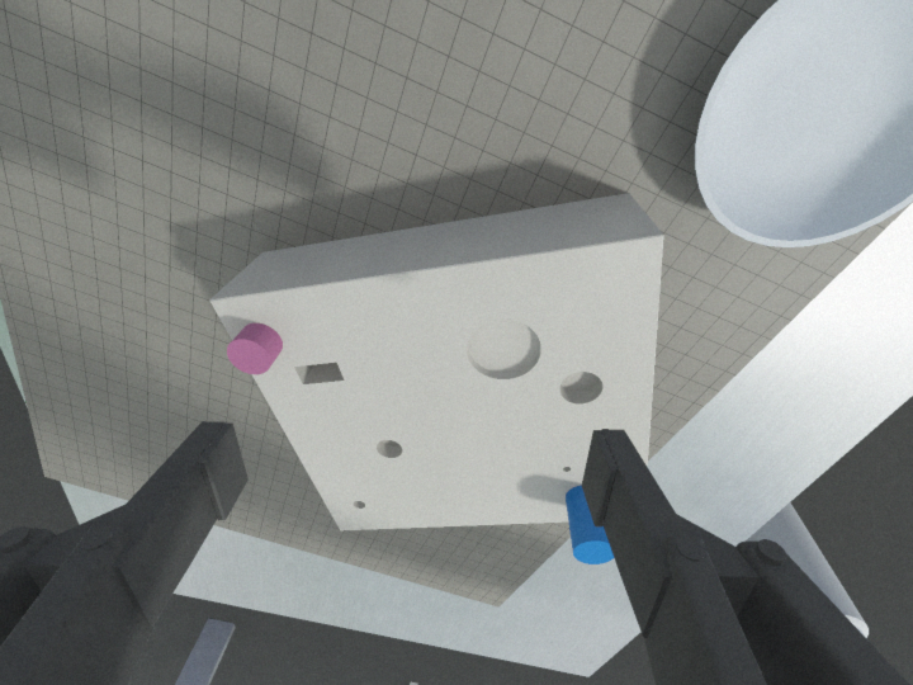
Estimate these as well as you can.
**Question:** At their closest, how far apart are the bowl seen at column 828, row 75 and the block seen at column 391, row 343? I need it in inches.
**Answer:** 1 inch.

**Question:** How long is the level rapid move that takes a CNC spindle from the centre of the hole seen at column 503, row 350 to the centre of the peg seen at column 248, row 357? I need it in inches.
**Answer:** 4 inches.

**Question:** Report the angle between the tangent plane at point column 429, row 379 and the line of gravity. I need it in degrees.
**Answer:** 90°.

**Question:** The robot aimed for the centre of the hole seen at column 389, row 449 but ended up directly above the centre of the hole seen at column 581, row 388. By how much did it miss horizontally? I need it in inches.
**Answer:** 4 inches.

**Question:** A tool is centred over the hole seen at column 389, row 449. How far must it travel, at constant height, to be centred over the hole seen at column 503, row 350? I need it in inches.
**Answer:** 4 inches.

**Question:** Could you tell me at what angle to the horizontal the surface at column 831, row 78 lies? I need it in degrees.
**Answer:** 0°.

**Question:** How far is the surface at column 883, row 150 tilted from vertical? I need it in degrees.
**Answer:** 50°.

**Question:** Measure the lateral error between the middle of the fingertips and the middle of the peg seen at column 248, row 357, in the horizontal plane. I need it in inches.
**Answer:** 4 inches.

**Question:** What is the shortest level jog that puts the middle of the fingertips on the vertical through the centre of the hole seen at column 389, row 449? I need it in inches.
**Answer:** 4 inches.

